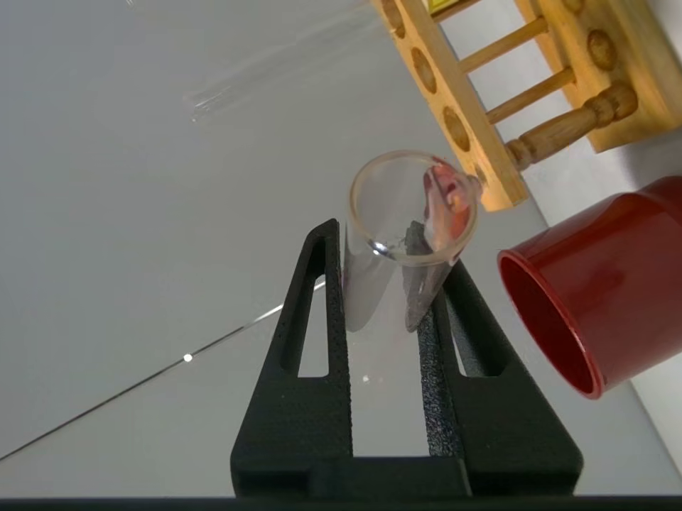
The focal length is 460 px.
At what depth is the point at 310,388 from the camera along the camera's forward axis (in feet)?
0.27

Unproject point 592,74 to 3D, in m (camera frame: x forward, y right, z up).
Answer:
(0.218, 0.120, 0.087)

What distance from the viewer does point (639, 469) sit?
1.387 ft

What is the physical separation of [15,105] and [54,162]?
6.3 cm

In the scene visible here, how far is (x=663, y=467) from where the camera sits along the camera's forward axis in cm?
42.2

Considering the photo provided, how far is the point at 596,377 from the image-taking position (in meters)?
0.20

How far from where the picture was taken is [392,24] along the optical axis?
0.693 feet

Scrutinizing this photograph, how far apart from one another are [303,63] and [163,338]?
0.923 feet

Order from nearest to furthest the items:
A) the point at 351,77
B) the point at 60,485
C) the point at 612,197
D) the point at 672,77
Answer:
the point at 672,77, the point at 612,197, the point at 351,77, the point at 60,485

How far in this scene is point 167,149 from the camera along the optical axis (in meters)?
0.41

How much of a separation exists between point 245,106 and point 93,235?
0.18m

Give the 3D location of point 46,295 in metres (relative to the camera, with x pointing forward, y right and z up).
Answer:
(0.422, -0.275, -0.037)

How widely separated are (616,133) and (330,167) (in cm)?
23.7

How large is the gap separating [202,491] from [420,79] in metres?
0.41

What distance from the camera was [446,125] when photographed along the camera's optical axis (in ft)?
0.71

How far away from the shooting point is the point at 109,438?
43.0 centimetres

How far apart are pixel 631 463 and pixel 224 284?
409mm

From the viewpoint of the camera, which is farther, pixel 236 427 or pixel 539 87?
pixel 236 427

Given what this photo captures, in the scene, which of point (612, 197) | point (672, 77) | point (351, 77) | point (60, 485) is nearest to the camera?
point (672, 77)

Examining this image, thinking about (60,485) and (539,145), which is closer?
(539,145)

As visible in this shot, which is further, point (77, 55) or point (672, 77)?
point (77, 55)

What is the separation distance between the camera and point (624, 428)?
421mm

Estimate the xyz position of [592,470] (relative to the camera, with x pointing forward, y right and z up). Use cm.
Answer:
(42.4, 23.3, -20.0)
